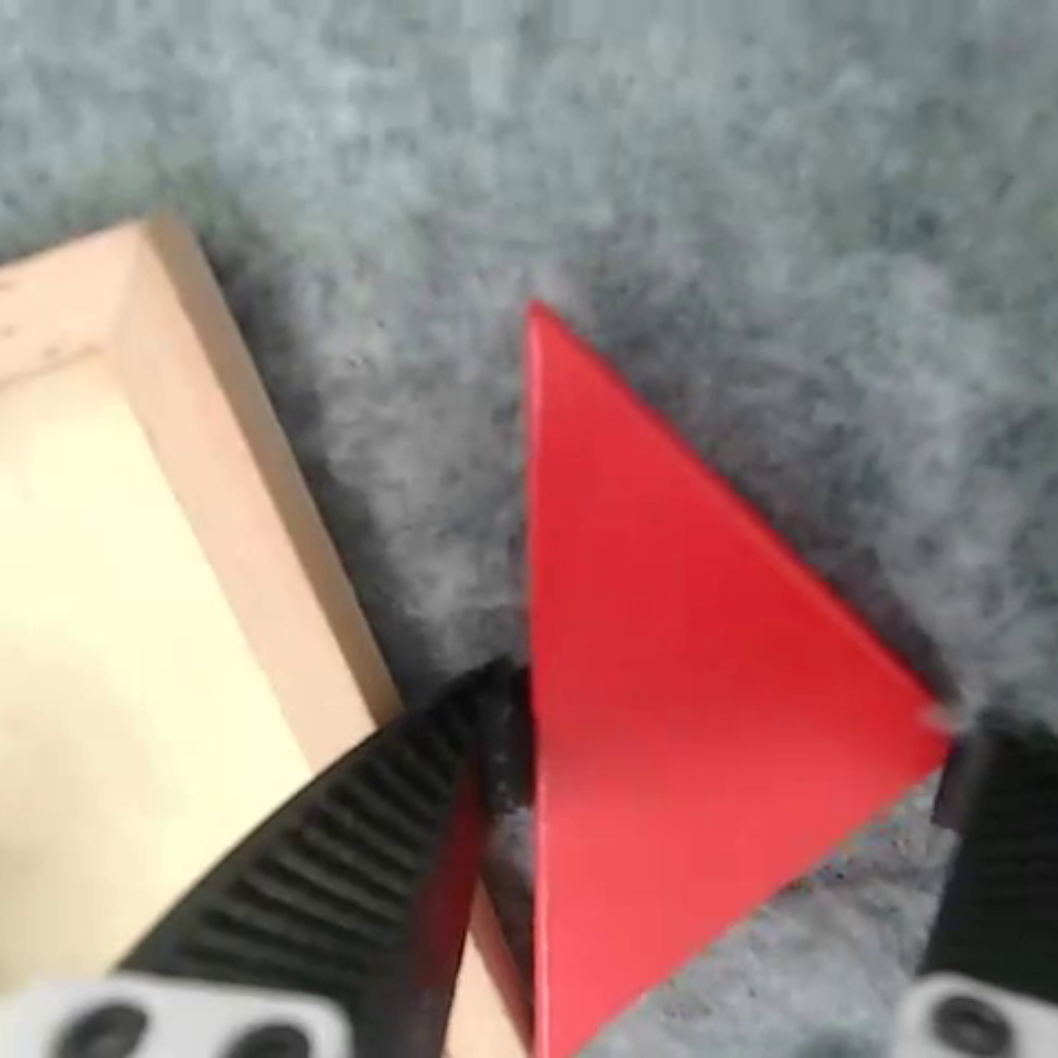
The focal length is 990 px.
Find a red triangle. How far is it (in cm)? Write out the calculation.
Location: (726, 726)
Edge pixels: (534, 682), (910, 677)
Size in the image = √((910 − 534)² + (682 − 677)²) = 376 px
True size ≈ 4.1 cm
Depth = focal length × true size ÷ size in the image = 990 × 4.1 ÷ 376 = 10.8 cm
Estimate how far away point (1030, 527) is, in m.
0.107
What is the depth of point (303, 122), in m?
0.097
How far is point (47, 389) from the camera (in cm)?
10.9
